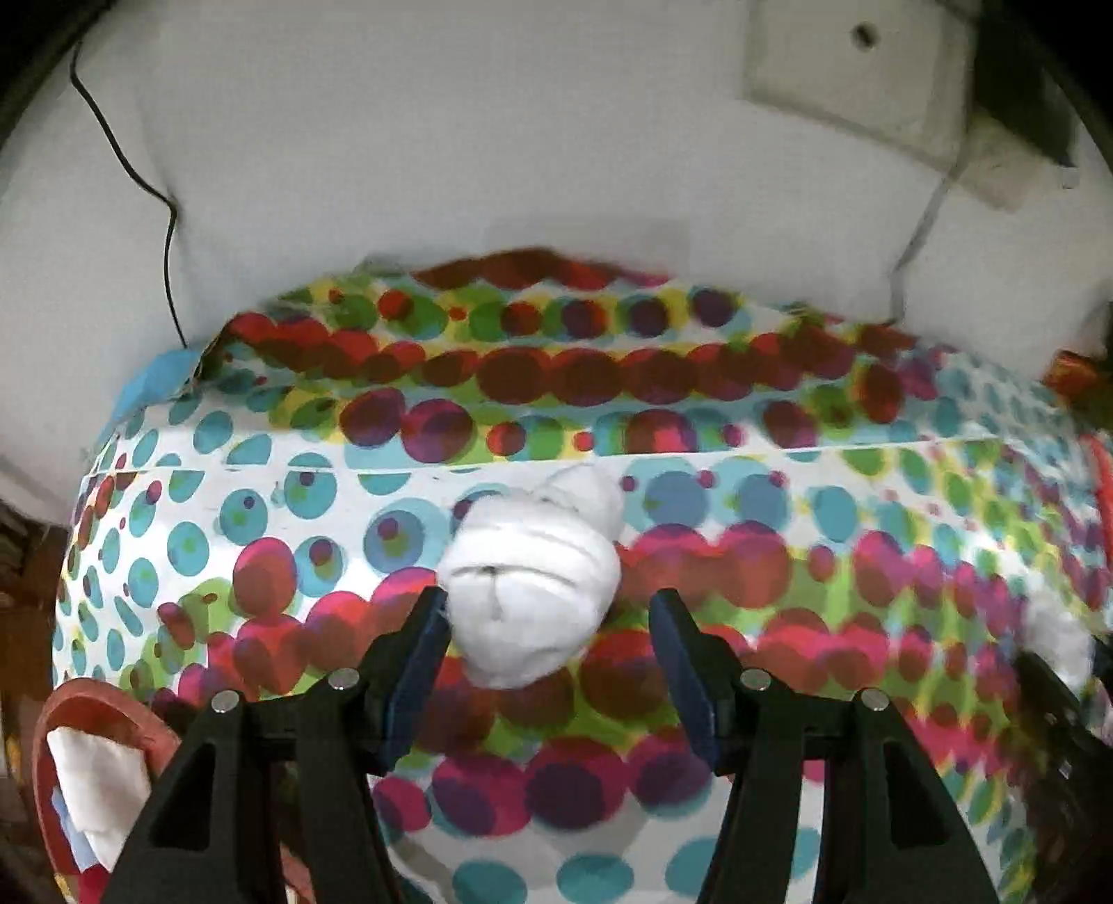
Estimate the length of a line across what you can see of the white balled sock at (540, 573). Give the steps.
Real size ≈ 5.1 cm
Endpoints: (509, 489), (572, 659)
Size in the image = sqrt((572 - 509)^2 + (659 - 489)^2) = 181 px
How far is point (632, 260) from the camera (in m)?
0.17
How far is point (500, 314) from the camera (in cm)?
18.8
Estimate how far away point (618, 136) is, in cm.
11.6
